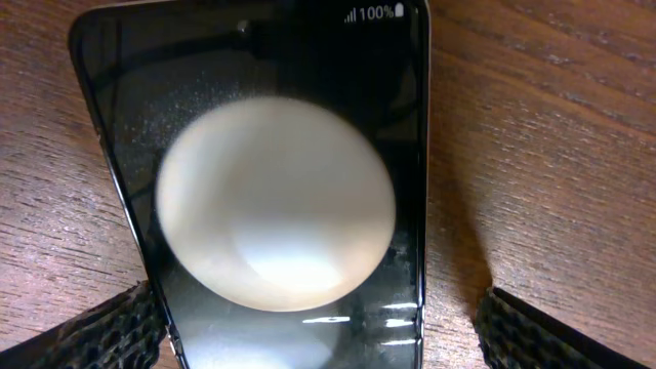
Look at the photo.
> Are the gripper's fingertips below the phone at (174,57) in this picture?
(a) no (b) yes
(b) yes
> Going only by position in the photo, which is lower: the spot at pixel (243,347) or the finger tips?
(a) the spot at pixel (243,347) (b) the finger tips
(a) the spot at pixel (243,347)
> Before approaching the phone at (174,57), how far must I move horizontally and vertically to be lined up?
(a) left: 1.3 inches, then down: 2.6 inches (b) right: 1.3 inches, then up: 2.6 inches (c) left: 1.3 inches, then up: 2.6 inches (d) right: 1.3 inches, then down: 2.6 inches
(c) left: 1.3 inches, then up: 2.6 inches
